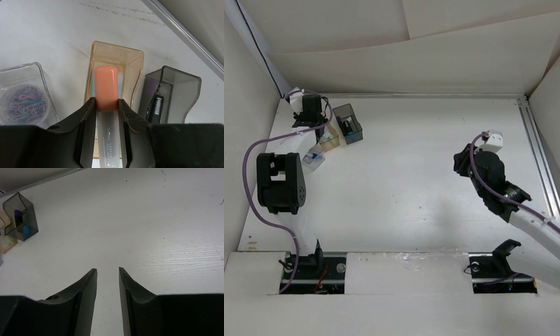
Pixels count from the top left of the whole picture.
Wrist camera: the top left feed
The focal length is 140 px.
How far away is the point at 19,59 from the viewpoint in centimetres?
22.3

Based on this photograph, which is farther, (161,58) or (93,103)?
(161,58)

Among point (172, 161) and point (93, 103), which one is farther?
point (93, 103)

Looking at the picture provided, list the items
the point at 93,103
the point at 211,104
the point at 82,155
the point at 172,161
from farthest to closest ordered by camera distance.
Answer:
the point at 211,104 → the point at 93,103 → the point at 82,155 → the point at 172,161

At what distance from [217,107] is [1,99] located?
0.417 metres

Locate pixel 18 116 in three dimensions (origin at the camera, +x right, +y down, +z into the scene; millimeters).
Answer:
(-122, 39, 176)

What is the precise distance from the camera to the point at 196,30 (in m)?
0.332

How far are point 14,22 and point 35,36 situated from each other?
0.038m

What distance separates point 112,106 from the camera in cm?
13.8

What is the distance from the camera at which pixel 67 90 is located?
0.239 metres

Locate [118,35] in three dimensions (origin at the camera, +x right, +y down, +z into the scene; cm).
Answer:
(1.0, -10.1, 27.1)

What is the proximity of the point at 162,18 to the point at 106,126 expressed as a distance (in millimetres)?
287

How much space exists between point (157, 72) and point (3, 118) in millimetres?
230

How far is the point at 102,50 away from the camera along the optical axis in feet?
0.716

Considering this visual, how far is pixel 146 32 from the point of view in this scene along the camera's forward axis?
11.35 inches

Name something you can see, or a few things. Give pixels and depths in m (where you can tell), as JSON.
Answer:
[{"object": "black-purple pen", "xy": [158, 106], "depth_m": 0.262}, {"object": "amber-orange box", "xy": [135, 65], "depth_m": 0.233}, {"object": "clear shallow box", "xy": [44, 80]}, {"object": "dark smoky grey box", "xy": [185, 87], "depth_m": 0.258}, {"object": "orange cap", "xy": [106, 86], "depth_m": 0.134}]

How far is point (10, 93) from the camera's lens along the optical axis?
0.580 ft

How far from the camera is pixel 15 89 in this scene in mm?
178
